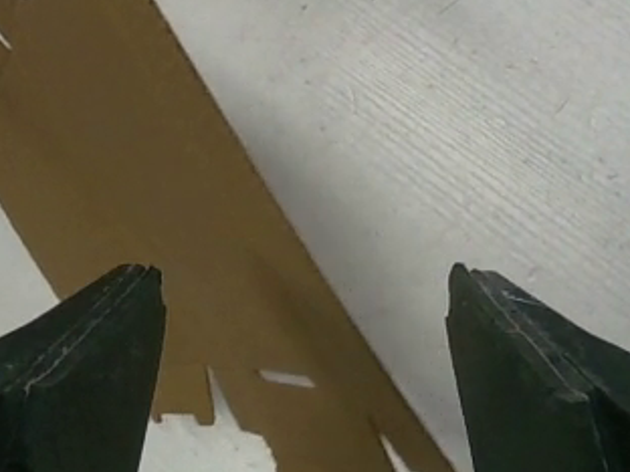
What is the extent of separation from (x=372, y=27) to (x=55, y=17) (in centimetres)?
19.2

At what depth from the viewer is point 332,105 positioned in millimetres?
361

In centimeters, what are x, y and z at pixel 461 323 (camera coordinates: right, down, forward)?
(2.6, 1.5, 14.5)

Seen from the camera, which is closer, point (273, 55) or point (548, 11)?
point (548, 11)

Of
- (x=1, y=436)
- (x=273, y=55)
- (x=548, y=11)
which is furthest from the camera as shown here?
(x=273, y=55)

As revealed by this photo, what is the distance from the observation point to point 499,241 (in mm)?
334

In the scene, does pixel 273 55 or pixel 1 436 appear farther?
pixel 273 55

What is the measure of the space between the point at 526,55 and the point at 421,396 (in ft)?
0.497

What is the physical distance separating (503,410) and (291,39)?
0.285 meters

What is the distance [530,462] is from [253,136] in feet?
0.933

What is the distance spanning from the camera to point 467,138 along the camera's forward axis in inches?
13.46

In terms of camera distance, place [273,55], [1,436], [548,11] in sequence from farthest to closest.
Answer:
[273,55] → [548,11] → [1,436]

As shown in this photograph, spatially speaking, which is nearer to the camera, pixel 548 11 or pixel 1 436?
pixel 1 436

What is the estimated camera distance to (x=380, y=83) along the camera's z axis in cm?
35.5

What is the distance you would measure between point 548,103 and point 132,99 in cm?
20.7

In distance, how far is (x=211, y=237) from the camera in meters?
0.197

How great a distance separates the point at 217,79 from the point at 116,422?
279 mm

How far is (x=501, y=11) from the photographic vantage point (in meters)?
0.343

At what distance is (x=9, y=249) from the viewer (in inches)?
15.77

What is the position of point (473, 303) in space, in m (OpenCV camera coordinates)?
(0.026, 0.011, 0.134)

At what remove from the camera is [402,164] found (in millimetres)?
349

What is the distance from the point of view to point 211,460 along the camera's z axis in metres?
0.359

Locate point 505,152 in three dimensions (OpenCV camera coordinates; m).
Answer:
(0.081, -0.036, 0.337)
